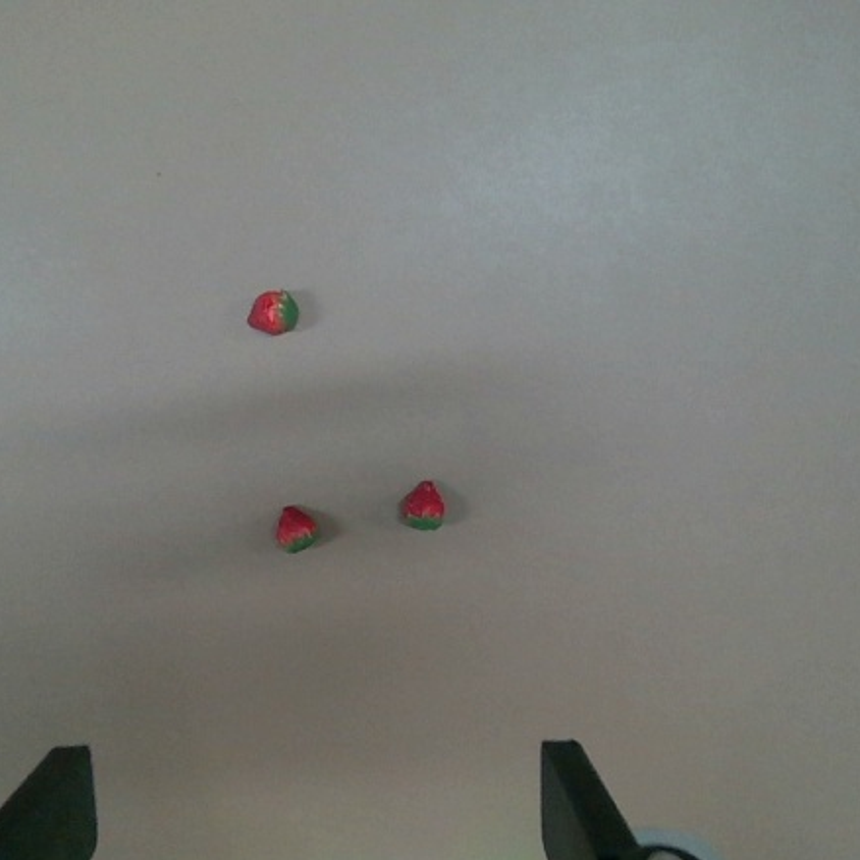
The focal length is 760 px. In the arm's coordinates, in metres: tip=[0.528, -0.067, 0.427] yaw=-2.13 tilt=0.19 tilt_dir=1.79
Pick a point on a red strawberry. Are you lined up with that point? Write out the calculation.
Red strawberry: at (425, 505)
Going straight down, the gripper lands at: (425, 414)
Offset right in the picture ~ 0.001 m
Offset up in the picture ~ -0.066 m
Picture right, in the arm's axes = (cos(yaw), sin(yaw)) = (cos(-2.13), sin(-2.13)) = (-0.531, -0.848)
Picture up, in the arm's axes = (-sin(yaw), cos(yaw)) = (0.848, -0.531)
Move = offset right * picture right + offset up * picture up = 0.001 * (-0.531, -0.848) + (-0.066) * (0.848, -0.531) = (-0.056, 0.034) m
Target = tip + move = (0.528, -0.067) + (-0.056, 0.034) = (0.472, -0.033) m
Distance to move = sqrt((-0.056)**2 + 0.034**2) = 0.066 m
Lined up (within 0.02 m)? 0.066 >= 0.02, so no
